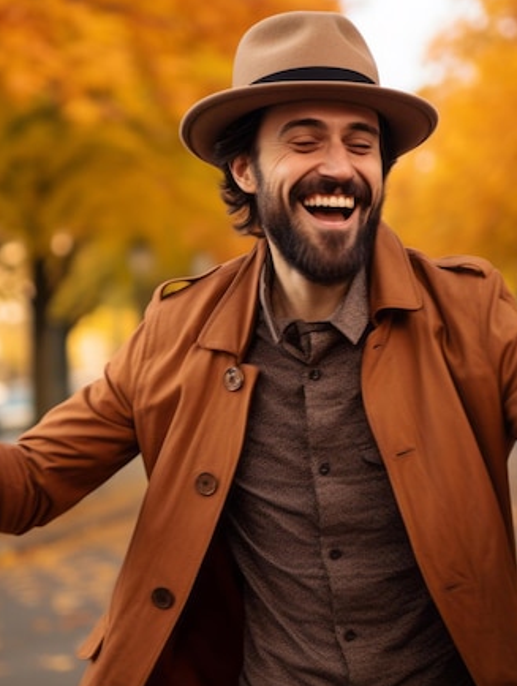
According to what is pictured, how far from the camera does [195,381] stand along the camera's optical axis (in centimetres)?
266

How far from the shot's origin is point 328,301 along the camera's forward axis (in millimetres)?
2715

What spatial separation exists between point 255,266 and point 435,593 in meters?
0.97

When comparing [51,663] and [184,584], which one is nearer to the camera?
[184,584]

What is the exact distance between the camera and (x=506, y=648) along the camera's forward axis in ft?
7.76

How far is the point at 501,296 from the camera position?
8.42 ft

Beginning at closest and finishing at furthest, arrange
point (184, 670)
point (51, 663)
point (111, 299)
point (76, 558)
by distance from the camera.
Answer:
point (184, 670) → point (51, 663) → point (76, 558) → point (111, 299)

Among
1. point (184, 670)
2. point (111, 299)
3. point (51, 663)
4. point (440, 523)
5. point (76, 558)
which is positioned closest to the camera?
point (440, 523)

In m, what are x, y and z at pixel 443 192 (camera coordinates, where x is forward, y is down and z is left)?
(28.25, -3.80, -4.66)

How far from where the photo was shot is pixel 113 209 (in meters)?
16.4

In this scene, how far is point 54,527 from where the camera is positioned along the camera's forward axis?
43.4ft

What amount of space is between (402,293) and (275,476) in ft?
1.69

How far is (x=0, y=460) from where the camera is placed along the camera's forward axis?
2.60m

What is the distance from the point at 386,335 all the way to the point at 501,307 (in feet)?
0.88

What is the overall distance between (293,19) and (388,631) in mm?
1475

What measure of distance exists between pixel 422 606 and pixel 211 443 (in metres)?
0.61

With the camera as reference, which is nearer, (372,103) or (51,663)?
(372,103)

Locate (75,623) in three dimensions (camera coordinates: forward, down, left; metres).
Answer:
(8.17, 2.04, 1.33)

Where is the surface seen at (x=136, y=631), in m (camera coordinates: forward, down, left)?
(2.55, 0.65, 0.28)

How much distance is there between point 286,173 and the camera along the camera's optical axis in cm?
269

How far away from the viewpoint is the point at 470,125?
2243 centimetres

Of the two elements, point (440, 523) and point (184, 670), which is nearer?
point (440, 523)

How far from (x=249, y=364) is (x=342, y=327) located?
250 millimetres
